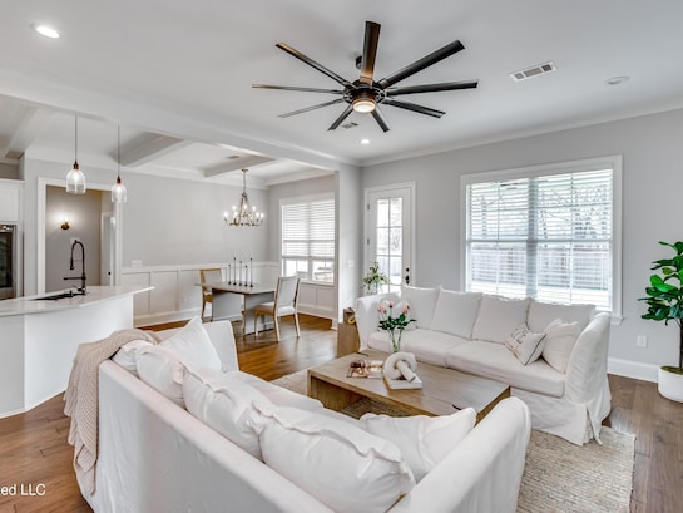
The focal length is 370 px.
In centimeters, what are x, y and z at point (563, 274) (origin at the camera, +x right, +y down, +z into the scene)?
(258, 20, 428)

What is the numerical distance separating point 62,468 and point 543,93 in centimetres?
472

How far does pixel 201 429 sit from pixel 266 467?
34 centimetres

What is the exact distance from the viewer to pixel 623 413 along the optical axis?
303cm

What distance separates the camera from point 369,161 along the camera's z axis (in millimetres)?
6047

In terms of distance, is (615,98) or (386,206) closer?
(615,98)

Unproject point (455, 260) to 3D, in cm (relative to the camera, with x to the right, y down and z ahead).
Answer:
(159, 5, 513)

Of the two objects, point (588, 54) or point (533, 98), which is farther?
point (533, 98)

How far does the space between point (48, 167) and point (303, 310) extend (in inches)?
185

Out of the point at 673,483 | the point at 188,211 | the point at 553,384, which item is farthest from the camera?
the point at 188,211

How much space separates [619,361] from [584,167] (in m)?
2.13

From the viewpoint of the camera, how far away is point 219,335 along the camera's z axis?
277 cm

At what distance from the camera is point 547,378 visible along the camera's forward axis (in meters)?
2.71

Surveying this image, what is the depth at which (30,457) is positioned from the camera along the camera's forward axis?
237 centimetres

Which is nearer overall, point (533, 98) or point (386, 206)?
point (533, 98)

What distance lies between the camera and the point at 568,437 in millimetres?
2604

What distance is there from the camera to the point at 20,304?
126 inches

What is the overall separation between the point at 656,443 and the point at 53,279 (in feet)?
27.9

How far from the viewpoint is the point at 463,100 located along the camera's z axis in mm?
3611

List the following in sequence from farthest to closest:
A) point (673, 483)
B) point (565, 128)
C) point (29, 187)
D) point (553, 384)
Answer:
point (29, 187)
point (565, 128)
point (553, 384)
point (673, 483)

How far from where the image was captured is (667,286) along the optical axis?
3202 mm

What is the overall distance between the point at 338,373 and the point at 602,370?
1.97 meters

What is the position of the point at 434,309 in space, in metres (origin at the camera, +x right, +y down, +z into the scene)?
(1.01, 0.58, 4.03)
